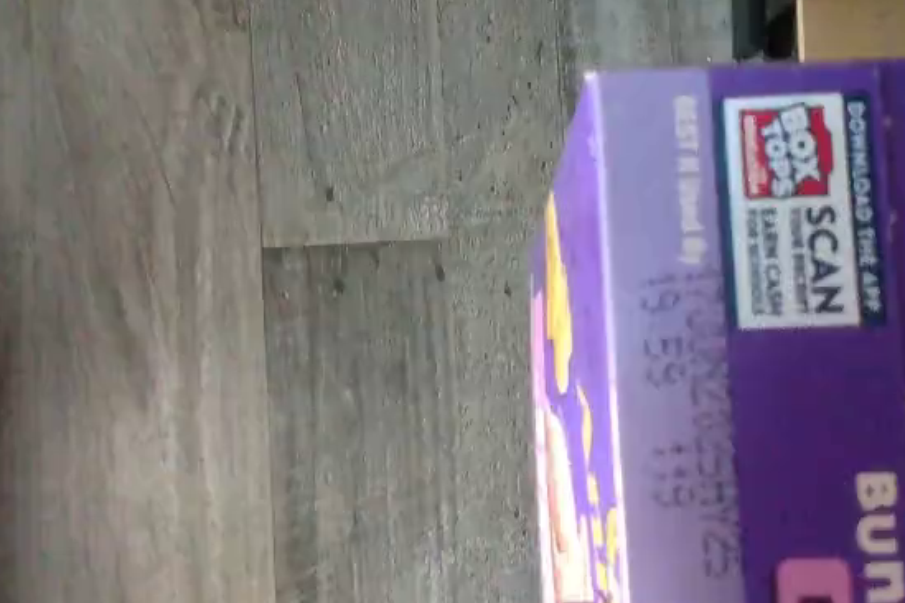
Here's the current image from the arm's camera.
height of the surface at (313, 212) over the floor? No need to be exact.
0 inches
